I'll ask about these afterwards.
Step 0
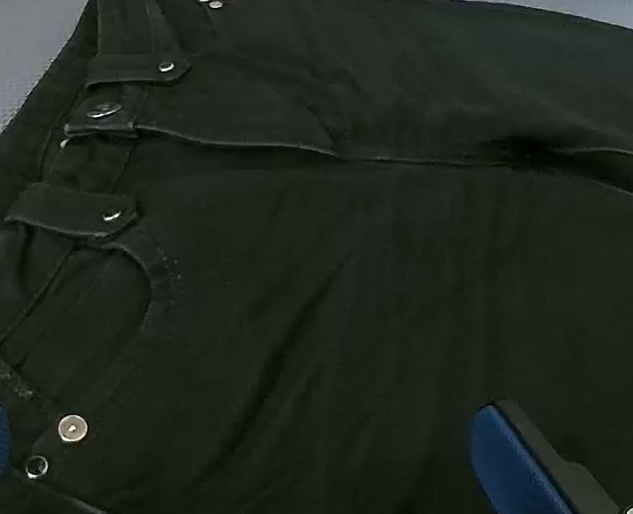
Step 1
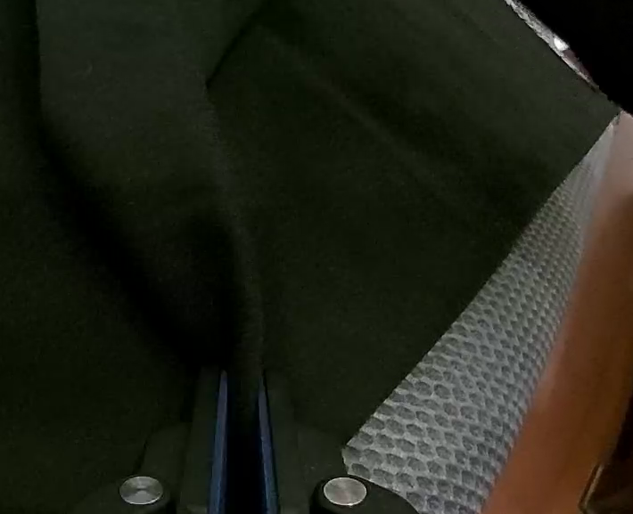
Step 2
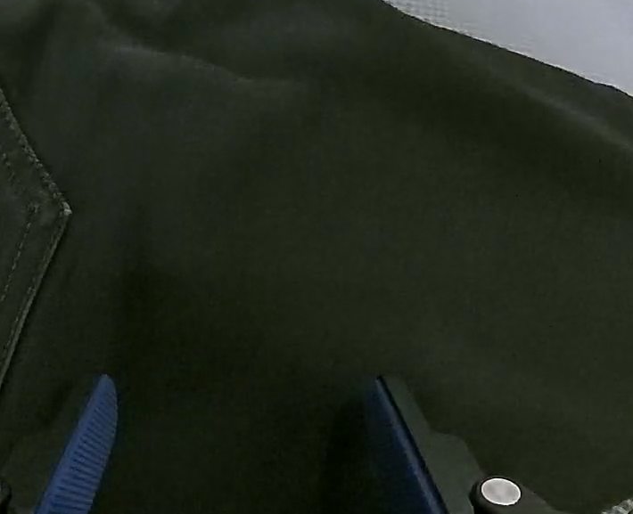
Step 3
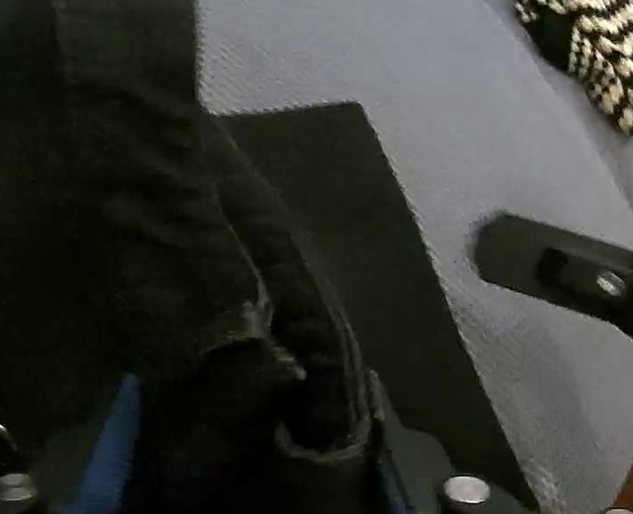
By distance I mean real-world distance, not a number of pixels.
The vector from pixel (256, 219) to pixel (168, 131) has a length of 2.6 centimetres.
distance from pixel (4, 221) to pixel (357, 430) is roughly 9.0 centimetres
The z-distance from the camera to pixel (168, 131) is 11.0 centimetres.
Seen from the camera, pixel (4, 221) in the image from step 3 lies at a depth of 11.2 centimetres.
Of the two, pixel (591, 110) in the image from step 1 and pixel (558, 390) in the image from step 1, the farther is pixel (558, 390) in the image from step 1.
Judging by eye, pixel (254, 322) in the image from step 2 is 13.3 centimetres from the camera.
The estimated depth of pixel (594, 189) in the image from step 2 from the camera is 20.5 centimetres.
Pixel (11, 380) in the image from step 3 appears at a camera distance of 11.3 centimetres.
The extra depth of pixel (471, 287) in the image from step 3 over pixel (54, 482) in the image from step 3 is 18.3 centimetres.
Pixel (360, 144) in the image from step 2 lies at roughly 17.4 centimetres from the camera.
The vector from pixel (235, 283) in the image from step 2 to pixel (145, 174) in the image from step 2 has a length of 3.9 centimetres.
